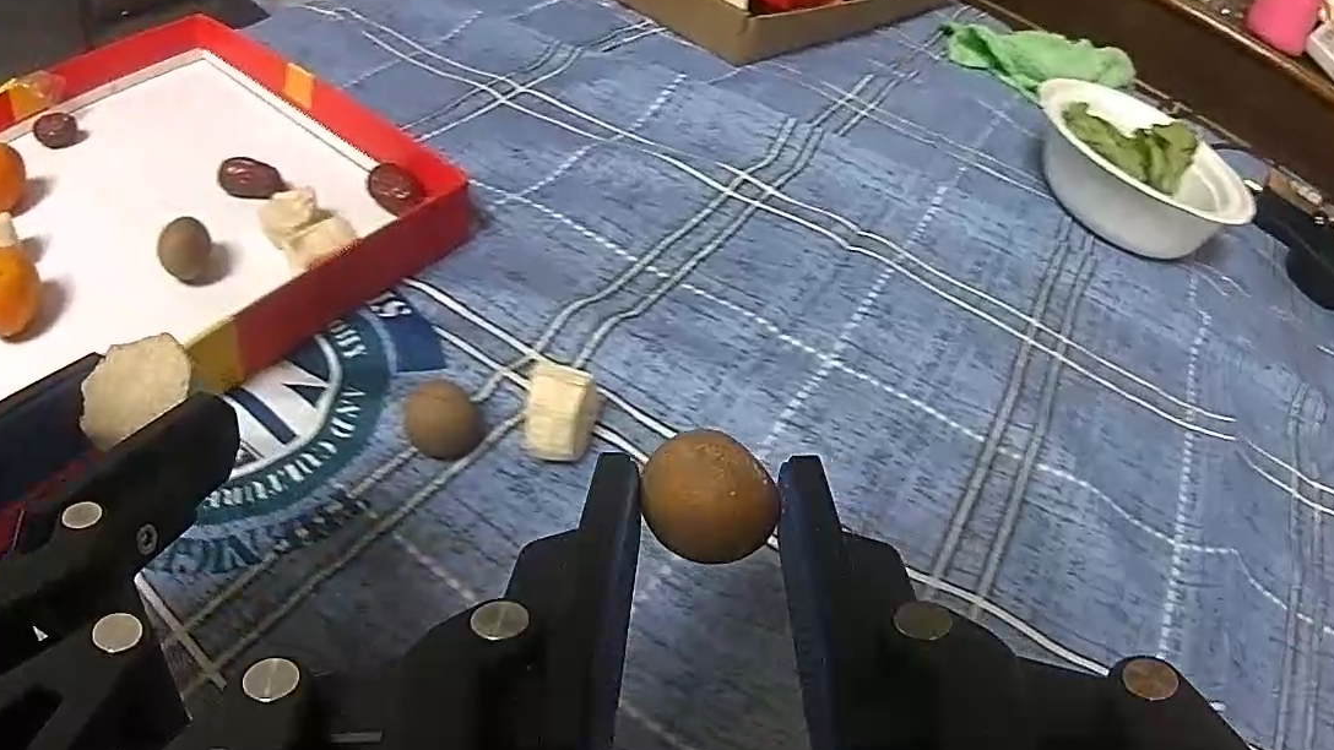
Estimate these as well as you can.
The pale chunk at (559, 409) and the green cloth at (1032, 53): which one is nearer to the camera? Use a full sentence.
In this photo, of the pale chunk at (559, 409) and the green cloth at (1032, 53), the one closer to the camera is the pale chunk.
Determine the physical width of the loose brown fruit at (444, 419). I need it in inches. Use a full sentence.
The loose brown fruit at (444, 419) is roughly 1.0 inches across.
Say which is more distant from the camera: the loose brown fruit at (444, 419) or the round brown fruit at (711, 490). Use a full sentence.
Between the round brown fruit at (711, 490) and the loose brown fruit at (444, 419), the one that lies farther from the camera is the loose brown fruit.
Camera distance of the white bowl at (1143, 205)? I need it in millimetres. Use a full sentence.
Relative to the camera, the white bowl at (1143, 205) sits at a depth of 351 millimetres.
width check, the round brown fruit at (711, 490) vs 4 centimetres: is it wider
No.
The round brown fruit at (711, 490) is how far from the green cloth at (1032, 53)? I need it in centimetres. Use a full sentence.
As the crow flies, the green cloth at (1032, 53) to the round brown fruit at (711, 490) is 55.9 centimetres.
